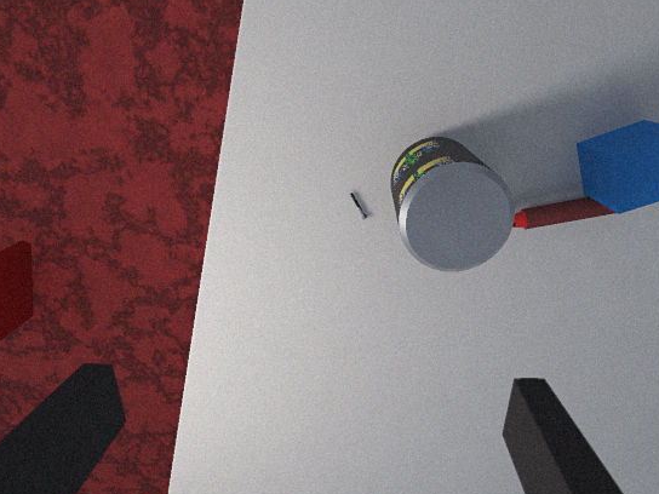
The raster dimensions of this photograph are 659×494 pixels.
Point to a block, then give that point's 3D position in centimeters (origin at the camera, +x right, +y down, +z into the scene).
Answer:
[637, 165], at (21.9, -5.8, 30.7)

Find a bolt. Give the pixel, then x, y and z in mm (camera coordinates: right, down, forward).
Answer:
(359, 206), at (27, -35, 391)

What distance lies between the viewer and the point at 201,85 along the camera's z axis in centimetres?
128.0

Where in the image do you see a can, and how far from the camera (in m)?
(450, 205), 0.275 m

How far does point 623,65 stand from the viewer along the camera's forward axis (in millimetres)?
337

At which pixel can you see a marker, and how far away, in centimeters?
[560,213], 36.5 centimeters

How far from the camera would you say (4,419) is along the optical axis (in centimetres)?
182.2

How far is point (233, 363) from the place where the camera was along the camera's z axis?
470 mm

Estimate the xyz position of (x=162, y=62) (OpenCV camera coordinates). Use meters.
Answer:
(-0.450, -0.499, 1.266)

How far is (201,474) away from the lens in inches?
21.13

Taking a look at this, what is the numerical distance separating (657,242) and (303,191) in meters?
0.322

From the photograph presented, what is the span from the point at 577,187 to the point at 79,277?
158.6 centimetres

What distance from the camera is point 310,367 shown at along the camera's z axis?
1.524 ft

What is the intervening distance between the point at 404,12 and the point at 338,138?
4.05 inches

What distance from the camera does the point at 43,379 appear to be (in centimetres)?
172.7

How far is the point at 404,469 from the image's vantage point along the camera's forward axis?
1.680ft

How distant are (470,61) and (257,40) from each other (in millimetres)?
164

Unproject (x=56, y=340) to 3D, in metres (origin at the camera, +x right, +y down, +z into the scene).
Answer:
(-0.995, 0.347, 1.652)
